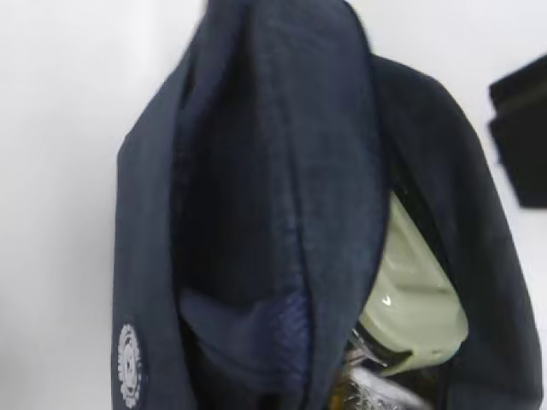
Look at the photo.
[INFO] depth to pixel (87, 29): 0.368 m
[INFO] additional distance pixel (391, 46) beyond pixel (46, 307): 0.102 m
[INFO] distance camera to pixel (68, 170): 0.336 m
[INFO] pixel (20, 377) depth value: 0.297 m
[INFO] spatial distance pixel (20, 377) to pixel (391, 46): 0.416 m
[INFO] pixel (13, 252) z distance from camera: 0.316 m
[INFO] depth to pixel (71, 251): 0.322 m
